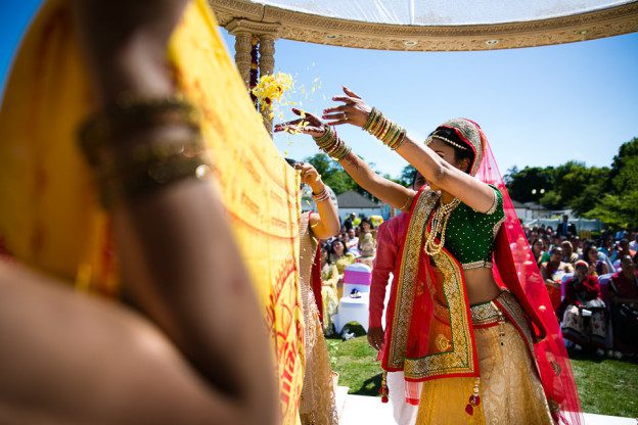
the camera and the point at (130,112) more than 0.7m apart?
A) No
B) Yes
A
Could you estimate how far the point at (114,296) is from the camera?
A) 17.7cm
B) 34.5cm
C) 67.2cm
B
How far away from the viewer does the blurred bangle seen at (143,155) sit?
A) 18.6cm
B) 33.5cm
B
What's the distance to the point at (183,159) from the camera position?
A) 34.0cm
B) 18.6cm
A
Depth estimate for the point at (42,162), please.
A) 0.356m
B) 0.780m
A
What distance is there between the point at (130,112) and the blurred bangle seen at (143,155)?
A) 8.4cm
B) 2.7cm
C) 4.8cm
B
